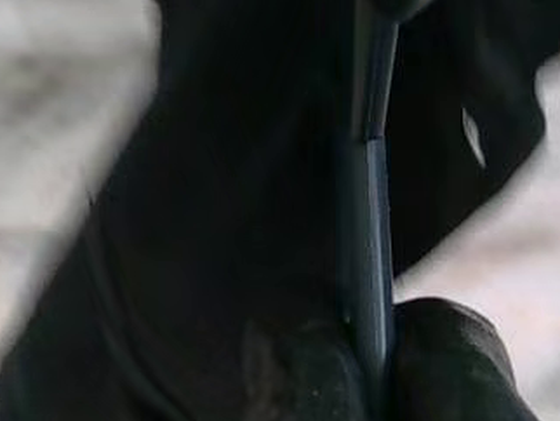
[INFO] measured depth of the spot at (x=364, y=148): 0.091 metres
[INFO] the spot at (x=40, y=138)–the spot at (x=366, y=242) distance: 1.004 metres
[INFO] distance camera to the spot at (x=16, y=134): 1.020 metres
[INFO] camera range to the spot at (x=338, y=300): 0.084 metres
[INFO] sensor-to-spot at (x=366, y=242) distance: 0.085 metres
